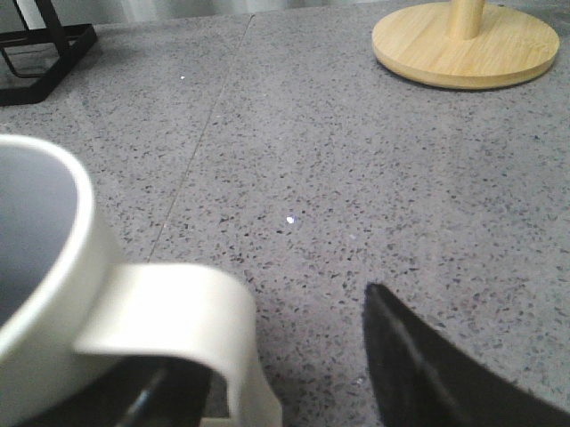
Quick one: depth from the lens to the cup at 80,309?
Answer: ~6.9 cm
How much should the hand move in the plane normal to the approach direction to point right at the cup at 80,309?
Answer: 3.4 cm left / 3.1 cm up
